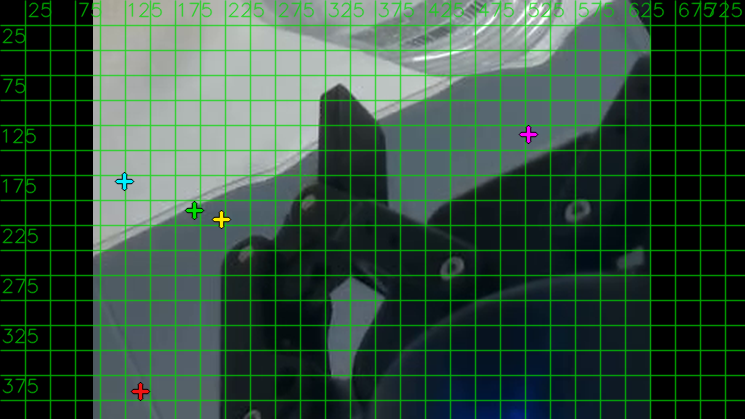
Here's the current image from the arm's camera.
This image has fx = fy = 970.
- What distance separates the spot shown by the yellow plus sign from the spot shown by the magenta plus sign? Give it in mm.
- 401 mm
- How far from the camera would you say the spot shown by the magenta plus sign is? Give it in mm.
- 1233 mm
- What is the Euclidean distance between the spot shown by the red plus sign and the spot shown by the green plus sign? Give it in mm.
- 221 mm
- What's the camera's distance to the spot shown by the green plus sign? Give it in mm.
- 1195 mm
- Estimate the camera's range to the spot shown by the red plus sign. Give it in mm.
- 1155 mm
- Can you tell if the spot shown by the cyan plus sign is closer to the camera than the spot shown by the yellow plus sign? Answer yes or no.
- Yes
